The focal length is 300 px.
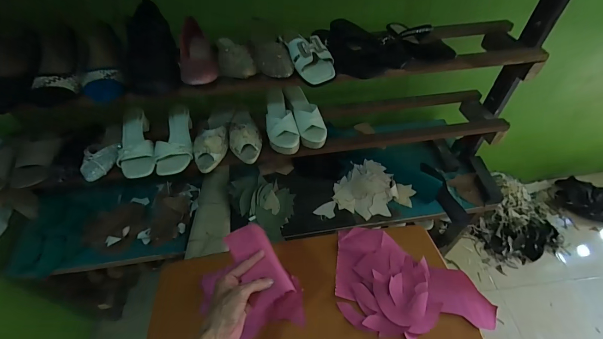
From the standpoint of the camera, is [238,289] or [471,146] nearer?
[238,289]

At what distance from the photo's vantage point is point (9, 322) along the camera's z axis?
0.87m

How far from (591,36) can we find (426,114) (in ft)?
2.97

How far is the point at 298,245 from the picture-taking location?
0.79 m

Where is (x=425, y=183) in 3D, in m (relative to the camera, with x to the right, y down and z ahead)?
(0.440, 0.050, 1.067)

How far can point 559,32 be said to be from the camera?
4.774ft

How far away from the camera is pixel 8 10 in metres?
0.62

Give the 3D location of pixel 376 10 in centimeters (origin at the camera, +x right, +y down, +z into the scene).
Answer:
(24.5, -51.7, 98.5)

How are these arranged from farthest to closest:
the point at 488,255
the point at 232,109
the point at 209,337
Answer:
the point at 488,255
the point at 232,109
the point at 209,337

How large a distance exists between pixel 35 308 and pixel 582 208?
2523 millimetres

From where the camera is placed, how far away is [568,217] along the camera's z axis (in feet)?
5.52

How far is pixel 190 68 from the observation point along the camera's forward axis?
647mm

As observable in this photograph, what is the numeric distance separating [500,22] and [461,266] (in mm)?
1138

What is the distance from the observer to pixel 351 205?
102.4 centimetres

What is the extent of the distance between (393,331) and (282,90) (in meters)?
0.70

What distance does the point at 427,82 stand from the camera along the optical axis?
1.19m

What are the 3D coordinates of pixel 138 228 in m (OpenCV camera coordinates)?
(-0.518, 0.188, 0.962)

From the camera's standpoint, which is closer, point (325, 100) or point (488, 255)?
point (325, 100)

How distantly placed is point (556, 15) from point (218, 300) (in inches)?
40.18

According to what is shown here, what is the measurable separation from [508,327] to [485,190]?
736 millimetres

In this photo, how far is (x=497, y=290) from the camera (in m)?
1.46

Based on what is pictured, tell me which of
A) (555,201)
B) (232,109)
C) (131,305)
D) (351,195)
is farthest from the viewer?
(555,201)

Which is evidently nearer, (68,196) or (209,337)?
(209,337)
